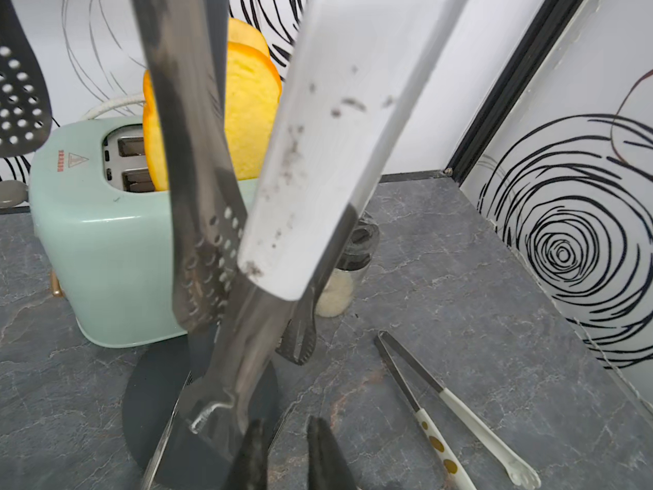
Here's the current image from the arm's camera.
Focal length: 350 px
<question>how far forward along the gripper's pointing direction is the mint-green toaster relative to the finger tips
No need to be exact.</question>
<answer>15 cm more.</answer>
<question>need to line the fingers up with the mint-green toaster, which way, left or right?</question>
<answer>For the mint-green toaster, it's left.</answer>
